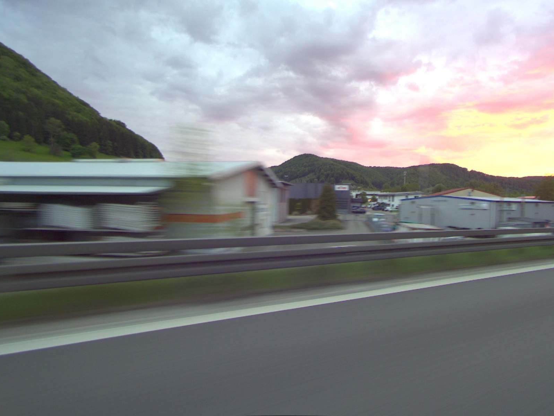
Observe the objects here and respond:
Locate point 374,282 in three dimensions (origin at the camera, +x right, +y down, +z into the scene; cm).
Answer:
(201, 147, 697)

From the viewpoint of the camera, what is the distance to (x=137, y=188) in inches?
920

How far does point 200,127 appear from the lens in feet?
30.3

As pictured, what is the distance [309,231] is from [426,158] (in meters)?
28.8

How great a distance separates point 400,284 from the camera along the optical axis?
22.1 feet

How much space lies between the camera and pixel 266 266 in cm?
582

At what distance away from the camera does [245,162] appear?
112 feet

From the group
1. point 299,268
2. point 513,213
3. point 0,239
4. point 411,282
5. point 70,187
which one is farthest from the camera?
point 513,213

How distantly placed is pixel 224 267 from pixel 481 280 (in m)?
5.61

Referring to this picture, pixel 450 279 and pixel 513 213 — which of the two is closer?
pixel 450 279

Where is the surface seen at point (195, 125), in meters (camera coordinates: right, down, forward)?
(-2.14, -2.08, 9.05)

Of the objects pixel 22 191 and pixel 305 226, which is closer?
pixel 22 191

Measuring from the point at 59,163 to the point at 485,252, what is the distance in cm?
4327

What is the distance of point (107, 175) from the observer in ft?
80.4

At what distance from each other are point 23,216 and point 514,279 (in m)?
32.3

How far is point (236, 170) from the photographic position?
2740cm

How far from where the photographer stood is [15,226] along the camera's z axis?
2702 centimetres

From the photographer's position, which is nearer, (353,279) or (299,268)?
(299,268)

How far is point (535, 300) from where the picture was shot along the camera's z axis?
5689 millimetres

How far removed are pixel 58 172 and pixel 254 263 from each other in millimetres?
27123

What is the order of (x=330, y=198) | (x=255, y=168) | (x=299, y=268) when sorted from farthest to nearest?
(x=330, y=198) > (x=255, y=168) > (x=299, y=268)

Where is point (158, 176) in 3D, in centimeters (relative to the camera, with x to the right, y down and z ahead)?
(-814, -204, 2374)

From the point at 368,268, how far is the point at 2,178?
29739 mm
